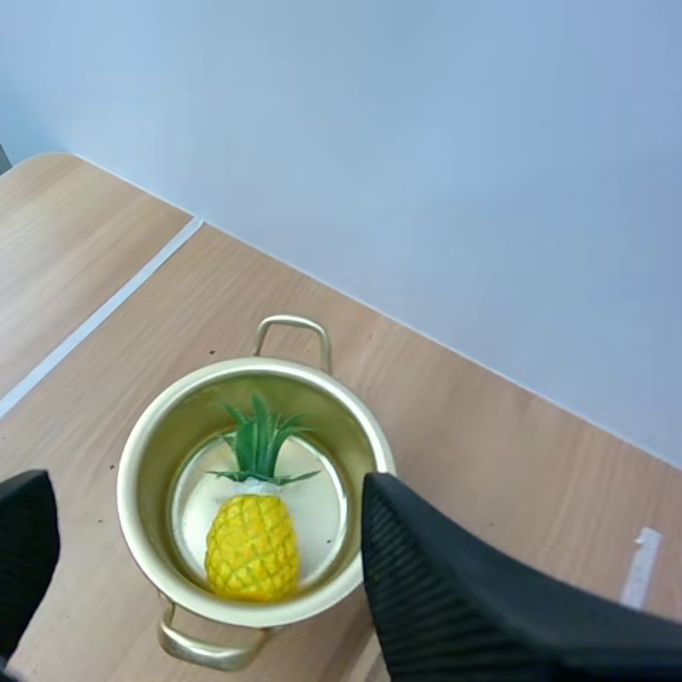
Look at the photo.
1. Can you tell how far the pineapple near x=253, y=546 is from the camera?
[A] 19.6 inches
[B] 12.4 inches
[B] 12.4 inches
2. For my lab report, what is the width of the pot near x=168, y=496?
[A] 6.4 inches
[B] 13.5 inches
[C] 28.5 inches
[A] 6.4 inches
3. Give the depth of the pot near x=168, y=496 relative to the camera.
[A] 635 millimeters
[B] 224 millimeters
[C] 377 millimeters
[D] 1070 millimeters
[C] 377 millimeters
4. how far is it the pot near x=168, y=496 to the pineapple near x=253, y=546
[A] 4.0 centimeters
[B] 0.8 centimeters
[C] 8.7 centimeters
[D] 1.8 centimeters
[C] 8.7 centimeters
